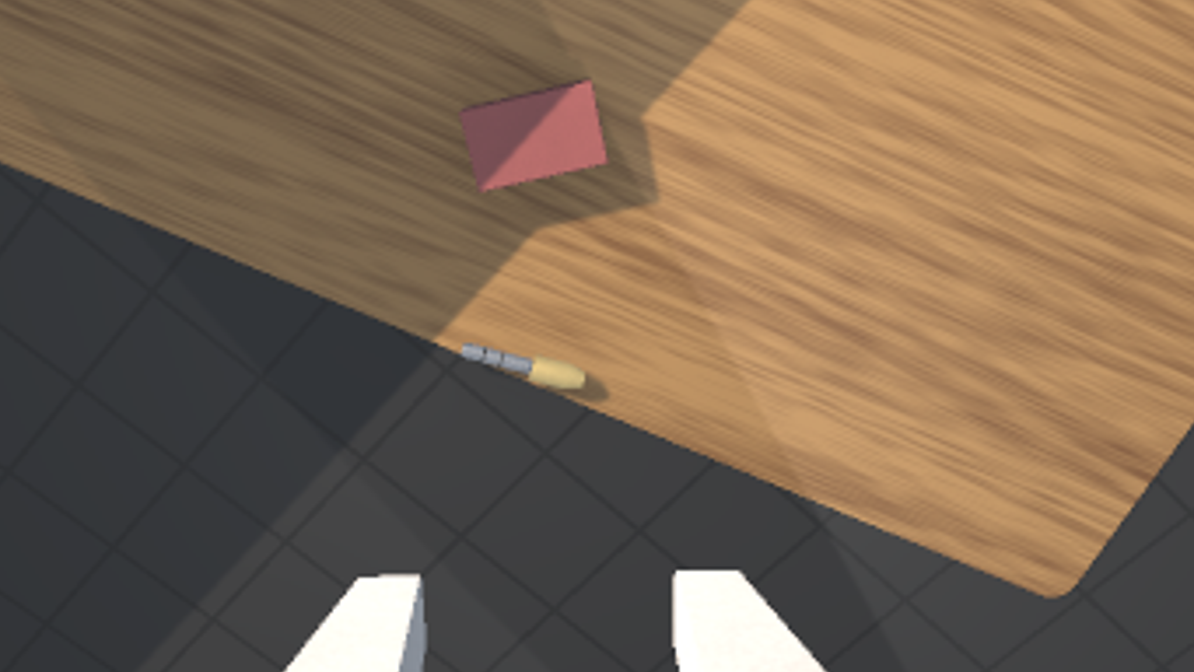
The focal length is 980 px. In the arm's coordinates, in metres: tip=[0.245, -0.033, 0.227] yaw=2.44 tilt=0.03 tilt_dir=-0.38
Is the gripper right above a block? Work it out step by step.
Block: pixel (533, 134)
Spot straight below the gripper: (558, 169)
Error right in the image ≈ -0.009 m
Error up in the image ≈ 0.016 m
Image right, in the arm's axes = (cos(yaw), sin(yaw)) = (cos(2.44), sin(2.44)) = (-0.764, 0.645)
Image up, in the arm's axes = (-sin(yaw), cos(yaw)) = (-0.645, -0.764)
Move = error right * image right + error up * image up = -0.009 * (-0.764, 0.645) + 0.016 * (-0.645, -0.764) = (-0.003, -0.018) m
New position = tip + move = (0.245, -0.033) + (-0.003, -0.018) = (0.242, -0.051) m
Length of the move = sqrt((-0.003)^2 + (-0.018)^2) = 0.018 m
Lined up (within 0.02 m)? 0.018 < 0.02, so yes
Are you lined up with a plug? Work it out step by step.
Plug: pixel (530, 369)
Spot straight below the gripper: (558, 169)
Error right in the image ≈ -0.013 m
Error up in the image ≈ -0.080 m
Image right, in the arm's axes = (cos(yaw), sin(yaw)) = (cos(2.44), sin(2.44)) = (-0.764, 0.645)
Image up, in the arm's axes = (-sin(yaw), cos(yaw)) = (-0.645, -0.764)
Move = error right * image right + error up * image up = -0.013 * (-0.764, 0.645) + (-0.080) * (-0.645, -0.764) = (0.062, 0.053) m
New position = tip + move = (0.245, -0.033) + (0.062, 0.053) = (0.307, 0.020) m
Length of the move = sqrt(0.062^2 + 0.053^2) = 0.082 m
Lined up (within 0.02 m)? 0.082 >= 0.02, so no
